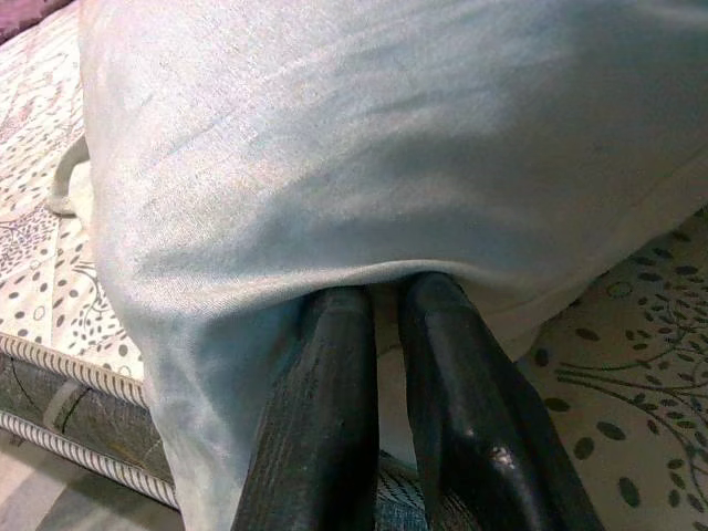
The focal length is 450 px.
- The spot at 354,231 is how far from the camera?
- about 3 inches
- Which object lies further away from the lens, the spot at 433,291 or the spot at 568,214?
- the spot at 568,214
- From the camera, how far is the spot at 319,77?
- about 3 inches
- distance from camera to the spot at 554,126?
- about 3 inches
- Depth reading at the spot at 177,222?
- about 3 inches
- Judge whether the spot at 339,108 lies more than 5.7 inches away from the camera.
- no
